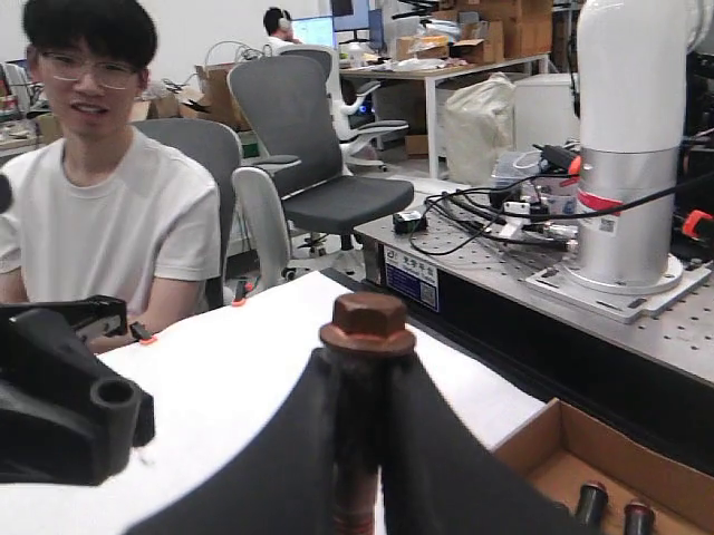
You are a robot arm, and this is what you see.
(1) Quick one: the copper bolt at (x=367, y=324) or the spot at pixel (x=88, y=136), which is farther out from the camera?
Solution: The spot at pixel (x=88, y=136), I'd say.
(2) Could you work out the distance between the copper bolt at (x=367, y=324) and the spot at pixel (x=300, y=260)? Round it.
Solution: Straight line: 193 centimetres.
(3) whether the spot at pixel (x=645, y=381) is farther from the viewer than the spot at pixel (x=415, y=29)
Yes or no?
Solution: no
